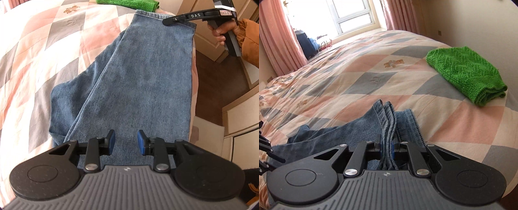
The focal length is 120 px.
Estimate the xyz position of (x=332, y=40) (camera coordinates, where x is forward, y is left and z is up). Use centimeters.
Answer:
(200.7, 113.2, 138.9)

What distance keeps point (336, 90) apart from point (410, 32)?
76.9 centimetres

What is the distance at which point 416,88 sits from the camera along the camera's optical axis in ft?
1.094

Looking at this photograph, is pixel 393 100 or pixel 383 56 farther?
pixel 383 56

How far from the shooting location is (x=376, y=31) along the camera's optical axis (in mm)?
1898

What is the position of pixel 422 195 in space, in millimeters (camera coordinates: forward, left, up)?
(40, -15, -37)

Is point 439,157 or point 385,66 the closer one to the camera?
point 439,157

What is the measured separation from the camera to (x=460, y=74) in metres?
0.274

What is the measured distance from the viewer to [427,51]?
0.477 m

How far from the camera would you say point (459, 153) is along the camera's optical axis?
18.0cm

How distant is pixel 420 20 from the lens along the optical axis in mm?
1510

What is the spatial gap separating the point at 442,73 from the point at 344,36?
8.174 ft

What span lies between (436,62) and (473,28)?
124.0cm

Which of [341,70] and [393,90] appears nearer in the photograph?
[393,90]

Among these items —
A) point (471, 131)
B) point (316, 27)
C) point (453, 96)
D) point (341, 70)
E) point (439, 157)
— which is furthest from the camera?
point (316, 27)

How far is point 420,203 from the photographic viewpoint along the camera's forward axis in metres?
0.035

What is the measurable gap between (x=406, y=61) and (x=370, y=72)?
0.151 metres

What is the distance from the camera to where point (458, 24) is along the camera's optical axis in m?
1.106

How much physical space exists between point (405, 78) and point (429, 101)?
0.428 ft

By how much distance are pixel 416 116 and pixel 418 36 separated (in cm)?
68.0

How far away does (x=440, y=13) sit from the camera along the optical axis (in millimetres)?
1286

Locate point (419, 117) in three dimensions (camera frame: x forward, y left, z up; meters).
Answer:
(0.266, -0.073, -0.022)

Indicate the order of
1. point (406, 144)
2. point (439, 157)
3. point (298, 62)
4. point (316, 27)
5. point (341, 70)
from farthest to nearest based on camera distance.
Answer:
point (316, 27) > point (298, 62) > point (341, 70) > point (406, 144) > point (439, 157)
